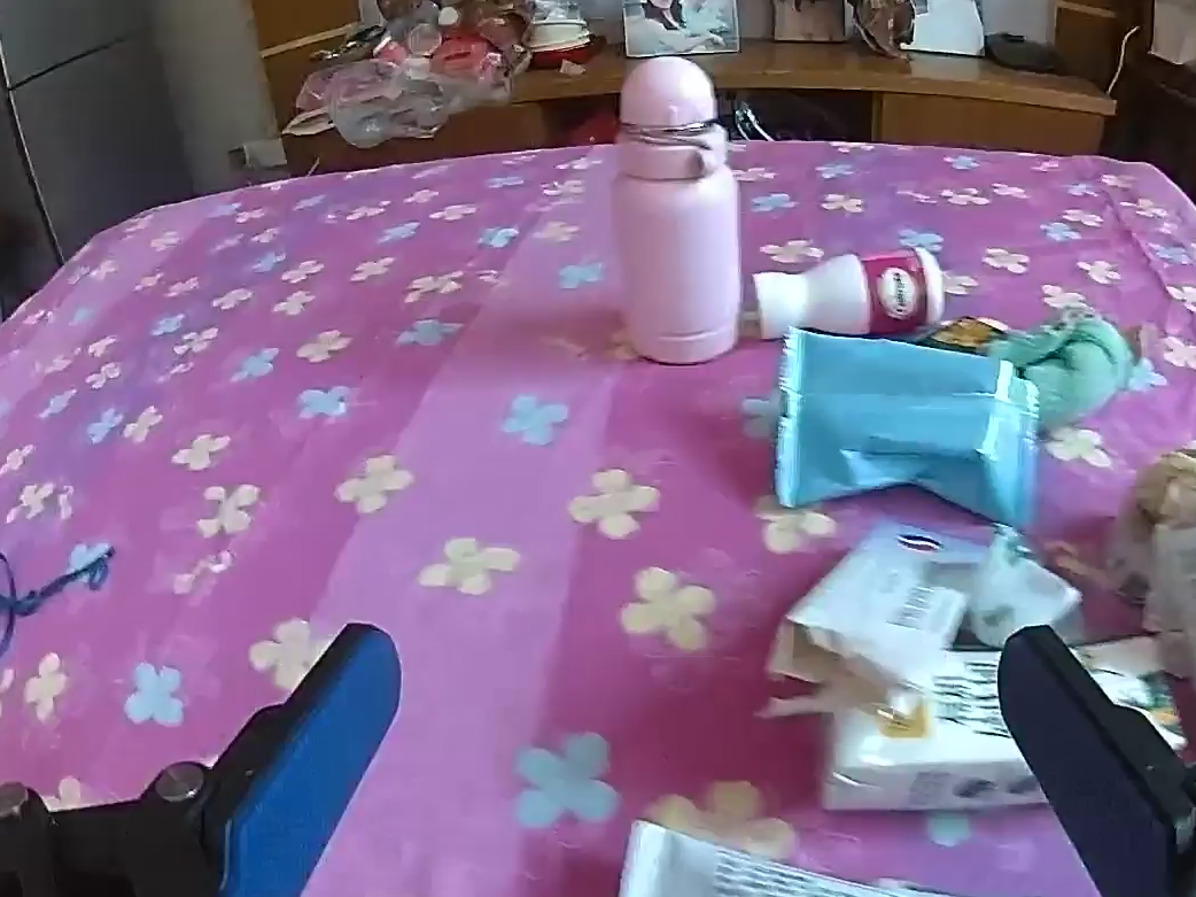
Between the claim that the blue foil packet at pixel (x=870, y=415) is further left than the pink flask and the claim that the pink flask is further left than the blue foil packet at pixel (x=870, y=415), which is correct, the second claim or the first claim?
The second claim
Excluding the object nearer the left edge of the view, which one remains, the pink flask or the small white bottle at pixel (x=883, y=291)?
The small white bottle
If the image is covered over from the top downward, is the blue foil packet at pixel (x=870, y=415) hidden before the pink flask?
No
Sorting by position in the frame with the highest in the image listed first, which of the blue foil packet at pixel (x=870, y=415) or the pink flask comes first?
The pink flask
